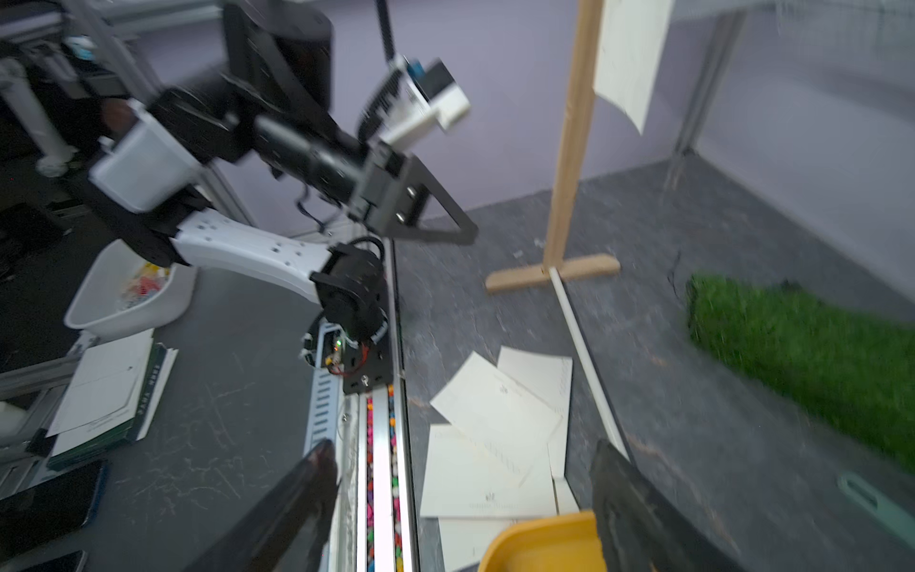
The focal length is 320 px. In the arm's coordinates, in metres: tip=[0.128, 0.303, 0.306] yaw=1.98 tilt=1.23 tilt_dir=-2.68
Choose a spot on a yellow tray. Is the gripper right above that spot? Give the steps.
Yellow tray: at (557, 543)
Spot straight below the gripper: (502, 555)
Offset right in the image: about 0.052 m
Offset up in the image: about 0.011 m
Image right, in the arm's axes = (cos(yaw), sin(yaw)) = (cos(1.98), sin(1.98)) = (-0.398, 0.917)
Image up, in the arm's axes = (-sin(yaw), cos(yaw)) = (-0.917, -0.398)
Move = offset right * image right + offset up * image up = 0.052 * (-0.398, 0.917) + 0.011 * (-0.917, -0.398) = (-0.031, 0.043) m
Goal = tip + move = (0.128, 0.303) + (-0.031, 0.043) = (0.097, 0.346) m
Distance to move = sqrt((-0.031)^2 + 0.043^2) = 0.053 m
Lined up (within 0.02 m)? 0.053 >= 0.02, so no
